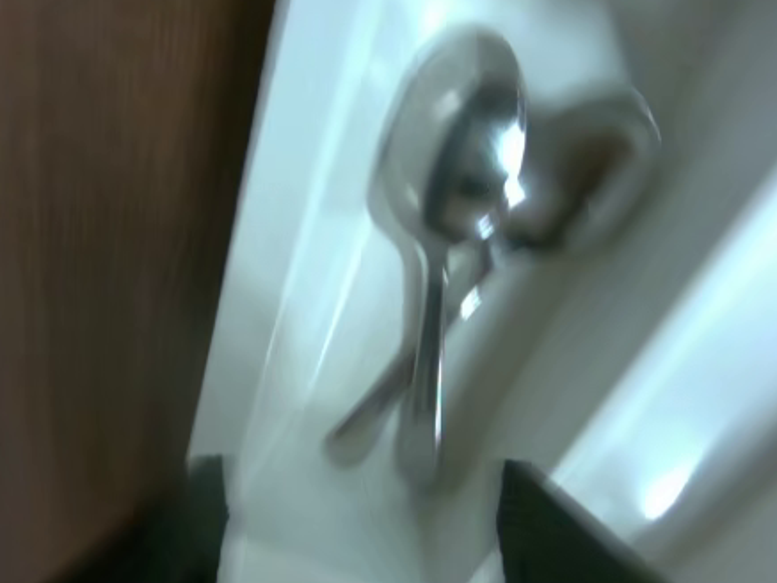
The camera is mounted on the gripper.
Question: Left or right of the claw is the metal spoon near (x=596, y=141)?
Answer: right

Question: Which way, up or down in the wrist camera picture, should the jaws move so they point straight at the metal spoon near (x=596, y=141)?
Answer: up

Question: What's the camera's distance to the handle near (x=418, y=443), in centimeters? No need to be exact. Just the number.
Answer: 25

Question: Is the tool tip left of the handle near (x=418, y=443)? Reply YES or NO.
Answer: YES

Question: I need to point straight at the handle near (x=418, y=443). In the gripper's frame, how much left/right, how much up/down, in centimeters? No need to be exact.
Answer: right by 3 / down by 10

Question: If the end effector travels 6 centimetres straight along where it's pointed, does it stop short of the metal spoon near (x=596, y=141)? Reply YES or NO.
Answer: YES

